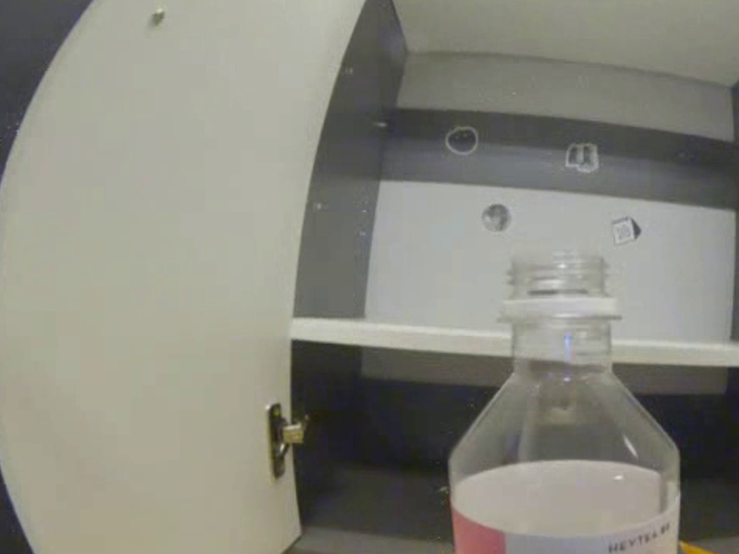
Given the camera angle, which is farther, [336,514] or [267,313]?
[336,514]

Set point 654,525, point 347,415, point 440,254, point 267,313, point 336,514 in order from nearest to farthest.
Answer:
point 654,525 < point 267,313 < point 336,514 < point 347,415 < point 440,254

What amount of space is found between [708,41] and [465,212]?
0.432 meters

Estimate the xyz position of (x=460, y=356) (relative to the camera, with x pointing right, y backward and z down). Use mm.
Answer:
(107, -578, 108)

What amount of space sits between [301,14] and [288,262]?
0.722ft

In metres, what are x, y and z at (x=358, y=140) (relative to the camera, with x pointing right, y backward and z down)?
(-0.021, -0.551, -0.175)

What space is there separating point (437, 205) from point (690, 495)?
0.517 meters

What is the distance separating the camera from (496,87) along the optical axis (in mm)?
651

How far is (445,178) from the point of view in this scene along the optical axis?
0.653 m

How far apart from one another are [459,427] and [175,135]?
1.605 ft

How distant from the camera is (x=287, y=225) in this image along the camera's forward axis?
392mm

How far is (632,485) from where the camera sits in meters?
0.088

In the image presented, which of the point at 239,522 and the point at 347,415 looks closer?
the point at 239,522

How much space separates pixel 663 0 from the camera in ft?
1.408

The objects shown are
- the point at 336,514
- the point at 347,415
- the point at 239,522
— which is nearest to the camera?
the point at 239,522

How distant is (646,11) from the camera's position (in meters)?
0.460

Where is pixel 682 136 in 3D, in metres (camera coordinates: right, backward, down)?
(0.431, -0.585, -0.245)

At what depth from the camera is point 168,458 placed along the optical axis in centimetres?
23.9

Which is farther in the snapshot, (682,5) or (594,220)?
(594,220)

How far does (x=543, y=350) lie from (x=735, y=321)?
61.7cm

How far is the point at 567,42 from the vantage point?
0.580 m

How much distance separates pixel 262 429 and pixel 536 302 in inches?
11.62

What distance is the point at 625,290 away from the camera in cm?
58.8
